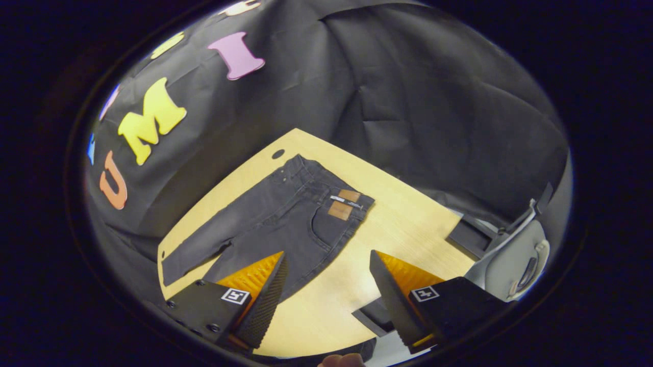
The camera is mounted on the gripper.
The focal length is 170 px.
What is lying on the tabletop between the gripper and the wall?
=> A pair of dark jeans.
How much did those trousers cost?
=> I can't tell the price of the trousers from the photo.
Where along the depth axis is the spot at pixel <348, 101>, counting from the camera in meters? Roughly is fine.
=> 0.69 meters.
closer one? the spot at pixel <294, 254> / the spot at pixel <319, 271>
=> The spot at pixel <319, 271>.
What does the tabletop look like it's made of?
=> It seems to be made of light-coloured wood or a wood-effect board.
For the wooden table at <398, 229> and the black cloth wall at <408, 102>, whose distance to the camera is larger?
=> The black cloth wall.
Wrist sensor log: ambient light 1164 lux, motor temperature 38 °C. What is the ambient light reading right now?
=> 1164 lux.
